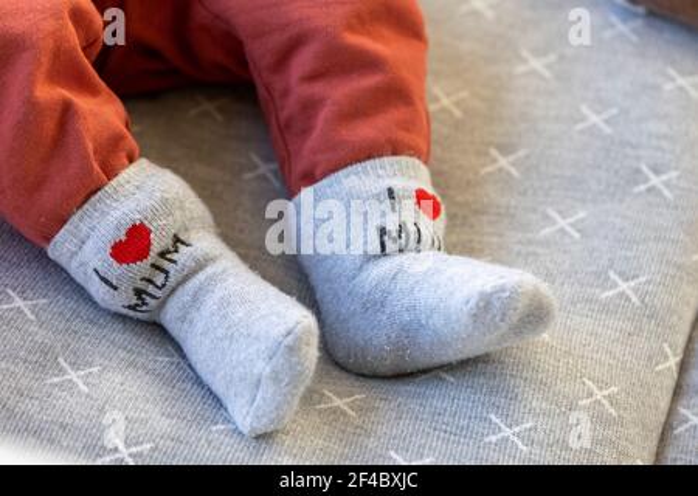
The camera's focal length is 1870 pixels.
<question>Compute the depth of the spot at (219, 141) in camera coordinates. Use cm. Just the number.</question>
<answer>78.8</answer>
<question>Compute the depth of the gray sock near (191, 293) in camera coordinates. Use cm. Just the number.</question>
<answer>69.0</answer>
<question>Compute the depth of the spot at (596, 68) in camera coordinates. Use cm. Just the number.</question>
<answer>82.4</answer>
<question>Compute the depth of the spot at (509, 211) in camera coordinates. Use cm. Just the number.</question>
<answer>76.6</answer>
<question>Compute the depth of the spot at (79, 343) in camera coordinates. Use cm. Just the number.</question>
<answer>69.4</answer>
